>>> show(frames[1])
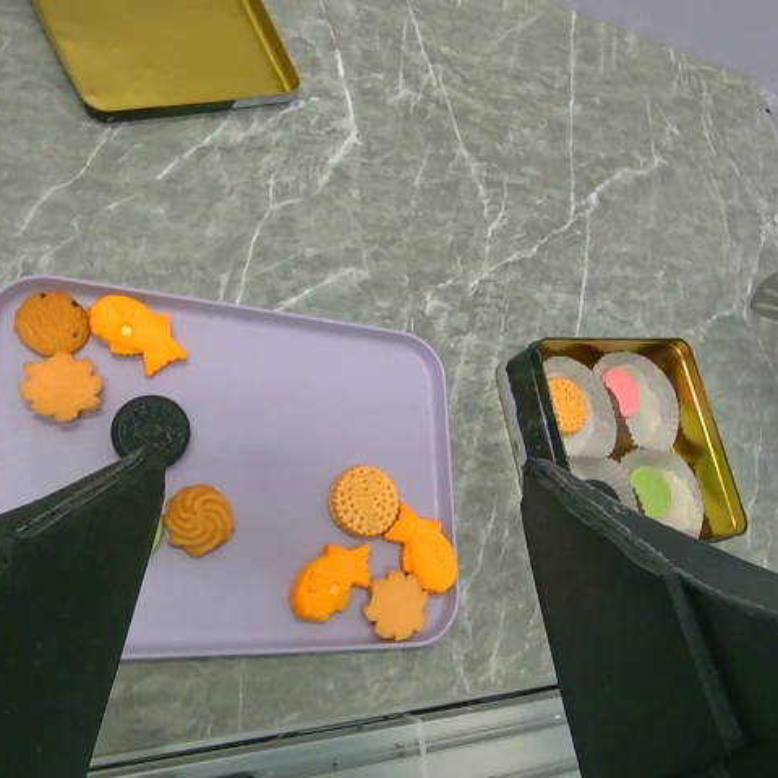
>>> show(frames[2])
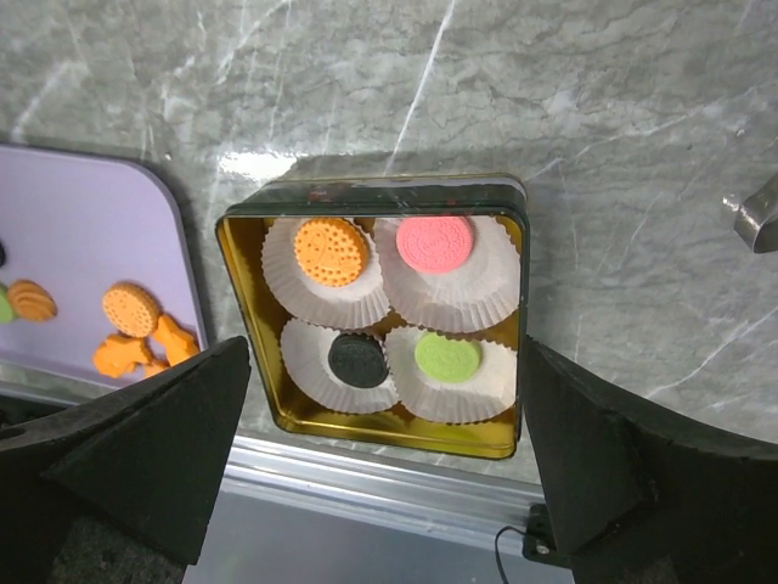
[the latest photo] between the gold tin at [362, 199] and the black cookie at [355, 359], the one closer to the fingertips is the gold tin.
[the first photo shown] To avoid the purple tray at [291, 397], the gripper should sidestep right.
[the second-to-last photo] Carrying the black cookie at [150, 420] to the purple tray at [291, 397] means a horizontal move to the right in the frame.
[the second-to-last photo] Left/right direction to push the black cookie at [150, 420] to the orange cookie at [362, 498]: right.
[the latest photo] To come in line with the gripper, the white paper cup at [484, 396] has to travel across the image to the left.
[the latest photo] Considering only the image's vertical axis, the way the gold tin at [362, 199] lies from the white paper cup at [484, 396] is up.
